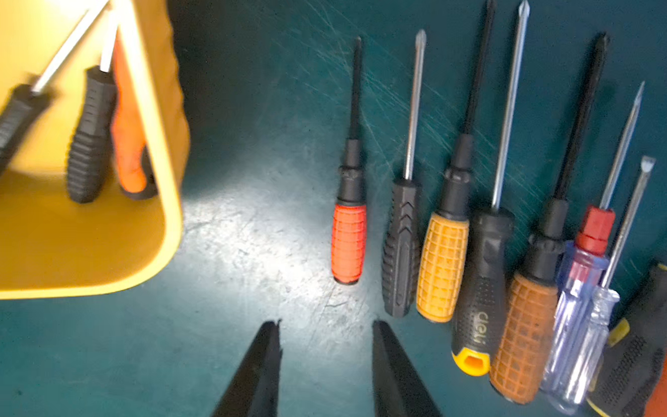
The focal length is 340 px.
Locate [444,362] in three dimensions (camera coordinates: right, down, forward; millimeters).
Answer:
(67, 87, 226)

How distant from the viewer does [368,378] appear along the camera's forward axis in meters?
0.23

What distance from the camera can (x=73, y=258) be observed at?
0.494ft

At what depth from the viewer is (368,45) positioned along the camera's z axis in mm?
168

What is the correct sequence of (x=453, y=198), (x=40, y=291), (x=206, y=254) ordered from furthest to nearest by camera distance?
(x=206, y=254), (x=453, y=198), (x=40, y=291)

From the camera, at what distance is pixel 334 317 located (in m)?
0.22

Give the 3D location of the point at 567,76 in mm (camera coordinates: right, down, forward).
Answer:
(118, -63, 172)

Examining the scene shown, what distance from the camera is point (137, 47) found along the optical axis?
8.7 centimetres

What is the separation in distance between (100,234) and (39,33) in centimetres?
9.7

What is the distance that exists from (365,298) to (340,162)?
8.0 cm

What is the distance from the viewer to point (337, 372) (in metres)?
0.23

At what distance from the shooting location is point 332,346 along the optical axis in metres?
0.22

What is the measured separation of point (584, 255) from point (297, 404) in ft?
0.61

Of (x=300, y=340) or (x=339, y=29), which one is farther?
(x=300, y=340)

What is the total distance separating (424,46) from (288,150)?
88 mm

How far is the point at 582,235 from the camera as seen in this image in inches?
7.27

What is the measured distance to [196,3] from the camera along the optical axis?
161 mm

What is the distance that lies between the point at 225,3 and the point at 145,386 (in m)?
0.23

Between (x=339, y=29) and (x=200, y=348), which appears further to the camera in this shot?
(x=200, y=348)

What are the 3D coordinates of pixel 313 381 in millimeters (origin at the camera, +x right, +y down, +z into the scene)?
(-14, 101, 232)

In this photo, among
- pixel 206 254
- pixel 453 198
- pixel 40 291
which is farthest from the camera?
pixel 206 254

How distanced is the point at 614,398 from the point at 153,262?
24.0cm

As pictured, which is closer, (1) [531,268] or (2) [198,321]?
(1) [531,268]
